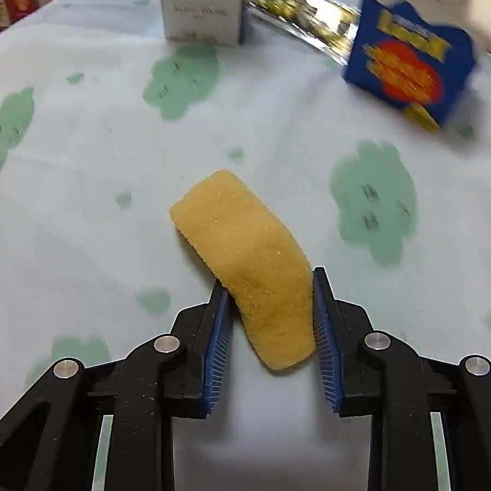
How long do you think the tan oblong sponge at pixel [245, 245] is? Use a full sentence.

Based on the photo, the length of the tan oblong sponge at pixel [245, 245] is estimated at 7.5 centimetres.

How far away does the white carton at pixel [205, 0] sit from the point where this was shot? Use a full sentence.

The estimated depth of the white carton at pixel [205, 0] from the camera is 18.4 centimetres.

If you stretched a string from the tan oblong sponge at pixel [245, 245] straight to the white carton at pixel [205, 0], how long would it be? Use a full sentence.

The Euclidean distance from the tan oblong sponge at pixel [245, 245] to the white carton at pixel [205, 0] measures 15.9 centimetres.

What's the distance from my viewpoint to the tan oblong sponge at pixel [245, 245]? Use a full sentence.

In camera coordinates, the tan oblong sponge at pixel [245, 245] has a depth of 11.1 centimetres.

